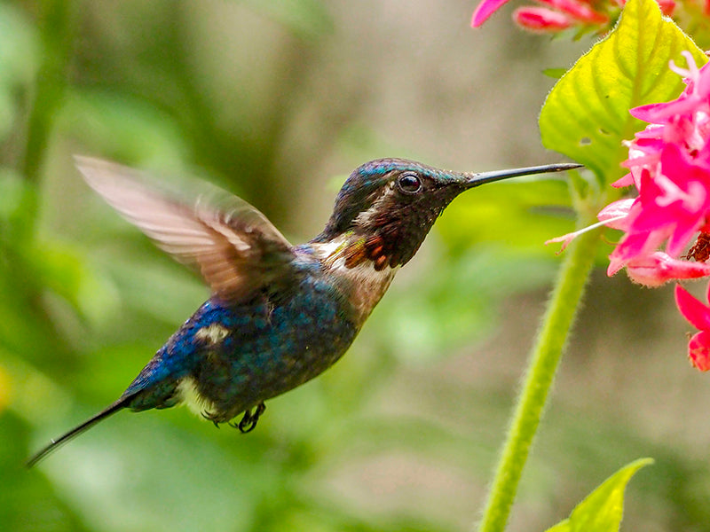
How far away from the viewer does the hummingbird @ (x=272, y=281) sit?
17.1 cm
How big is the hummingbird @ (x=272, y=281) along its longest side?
7.6 cm
